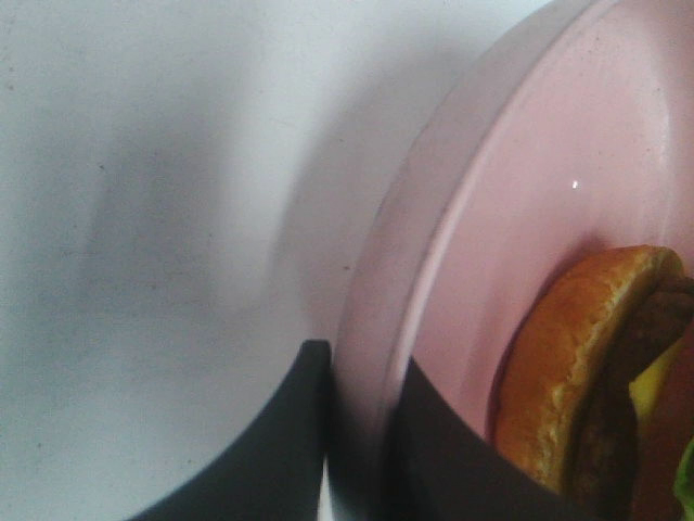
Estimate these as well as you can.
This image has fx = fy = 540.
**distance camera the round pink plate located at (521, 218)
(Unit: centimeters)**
That's 14.9 cm.

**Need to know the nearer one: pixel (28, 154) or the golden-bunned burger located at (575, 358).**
pixel (28, 154)

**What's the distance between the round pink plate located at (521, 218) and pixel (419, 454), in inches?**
Approximately 3.6 in.

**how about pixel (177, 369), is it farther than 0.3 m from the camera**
No.

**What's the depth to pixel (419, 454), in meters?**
Looks like 0.075 m.

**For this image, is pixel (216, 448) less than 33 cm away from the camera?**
Yes.

